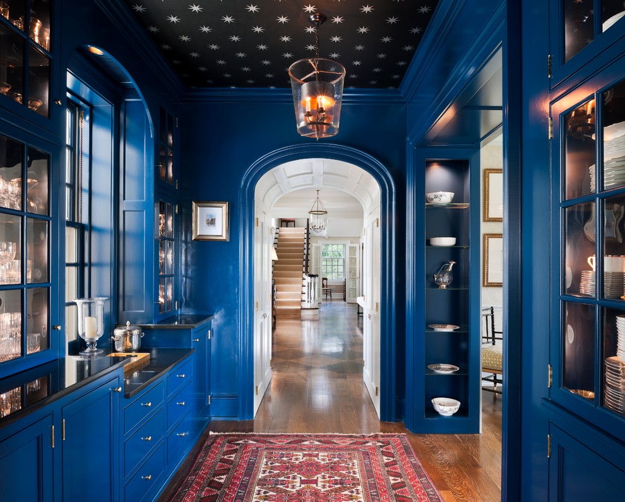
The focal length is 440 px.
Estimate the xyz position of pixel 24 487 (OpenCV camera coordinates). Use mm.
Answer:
(-970, 799, 1472)

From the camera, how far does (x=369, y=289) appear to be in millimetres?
4934

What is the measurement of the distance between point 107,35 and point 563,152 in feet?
8.75

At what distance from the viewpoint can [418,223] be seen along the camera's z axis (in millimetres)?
3904

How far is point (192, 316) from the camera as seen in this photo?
13.2ft

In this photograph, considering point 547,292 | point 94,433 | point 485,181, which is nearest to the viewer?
point 547,292

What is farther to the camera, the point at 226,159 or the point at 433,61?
the point at 226,159

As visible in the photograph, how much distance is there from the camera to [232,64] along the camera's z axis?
3703 millimetres

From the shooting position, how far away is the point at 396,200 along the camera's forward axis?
13.7ft

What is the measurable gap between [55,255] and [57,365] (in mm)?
522

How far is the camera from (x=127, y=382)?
2.45 m

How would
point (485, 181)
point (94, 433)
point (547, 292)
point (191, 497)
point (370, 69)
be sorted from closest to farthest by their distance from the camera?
1. point (547, 292)
2. point (94, 433)
3. point (191, 497)
4. point (370, 69)
5. point (485, 181)

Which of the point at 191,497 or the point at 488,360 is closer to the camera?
the point at 191,497

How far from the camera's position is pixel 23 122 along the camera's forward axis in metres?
1.87

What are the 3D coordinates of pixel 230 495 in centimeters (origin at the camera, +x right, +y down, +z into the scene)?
(-52, 154, 274)

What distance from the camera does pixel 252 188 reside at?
4.28 metres

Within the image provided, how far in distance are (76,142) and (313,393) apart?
3.40 meters

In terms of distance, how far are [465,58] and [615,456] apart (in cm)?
200

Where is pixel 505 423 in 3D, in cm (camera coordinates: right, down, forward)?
(82, 74, 186)

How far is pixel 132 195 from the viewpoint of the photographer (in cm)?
347

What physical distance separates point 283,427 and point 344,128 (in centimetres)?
286

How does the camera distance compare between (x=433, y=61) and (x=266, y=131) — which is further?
(x=266, y=131)

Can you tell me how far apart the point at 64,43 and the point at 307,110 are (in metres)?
1.26
